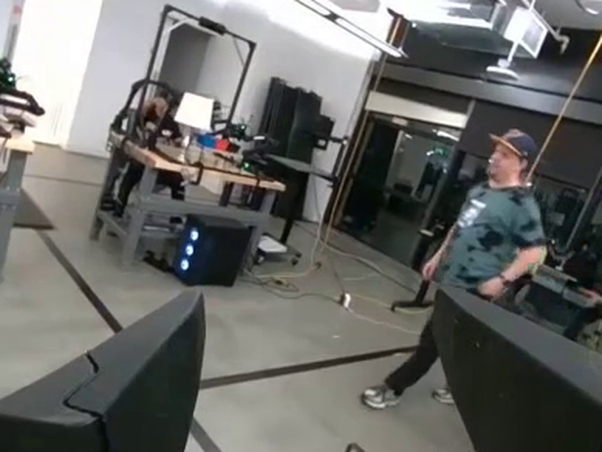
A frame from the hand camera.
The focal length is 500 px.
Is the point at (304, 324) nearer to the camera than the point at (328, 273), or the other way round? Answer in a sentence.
I'd say the point at (304, 324).
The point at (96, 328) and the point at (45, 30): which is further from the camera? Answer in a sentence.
The point at (45, 30) is farther.
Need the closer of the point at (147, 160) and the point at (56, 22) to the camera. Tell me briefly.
The point at (147, 160).
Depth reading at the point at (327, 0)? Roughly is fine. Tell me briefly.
About 5.3 metres from the camera.
